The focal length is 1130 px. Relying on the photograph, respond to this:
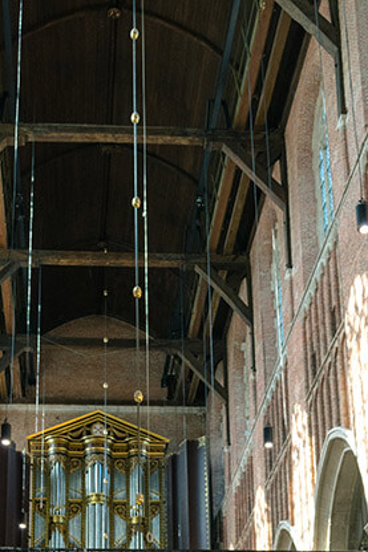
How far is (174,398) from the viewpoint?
37.9 m

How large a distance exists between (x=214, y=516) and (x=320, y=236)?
15.2 m

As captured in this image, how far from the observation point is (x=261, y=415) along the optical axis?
2649 cm

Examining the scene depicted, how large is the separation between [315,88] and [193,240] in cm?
839

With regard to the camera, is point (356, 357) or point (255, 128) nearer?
point (356, 357)

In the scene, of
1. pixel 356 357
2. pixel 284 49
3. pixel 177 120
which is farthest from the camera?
pixel 177 120

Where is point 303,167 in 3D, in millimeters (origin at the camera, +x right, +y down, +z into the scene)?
(2447, -2198, 23587)

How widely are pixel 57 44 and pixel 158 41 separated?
233 cm

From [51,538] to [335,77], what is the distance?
57.6ft

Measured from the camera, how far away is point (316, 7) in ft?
67.6

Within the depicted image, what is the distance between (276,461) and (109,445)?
10.2 meters

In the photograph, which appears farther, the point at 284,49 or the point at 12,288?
the point at 12,288

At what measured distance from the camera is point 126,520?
32.5m

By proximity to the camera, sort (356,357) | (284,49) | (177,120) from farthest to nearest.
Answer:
(177,120)
(284,49)
(356,357)

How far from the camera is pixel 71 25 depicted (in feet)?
86.3

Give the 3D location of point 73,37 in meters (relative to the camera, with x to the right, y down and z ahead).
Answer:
(-2.56, -5.48, 26.69)

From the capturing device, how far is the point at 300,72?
78.1 feet

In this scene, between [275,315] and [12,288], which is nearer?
[275,315]

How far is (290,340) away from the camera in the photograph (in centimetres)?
2322

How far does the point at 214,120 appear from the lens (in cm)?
2570

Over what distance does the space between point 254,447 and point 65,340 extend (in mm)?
11430

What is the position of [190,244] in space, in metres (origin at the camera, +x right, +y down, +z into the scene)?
(0.17, -0.82, 30.34)

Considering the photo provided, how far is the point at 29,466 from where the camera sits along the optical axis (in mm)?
33563
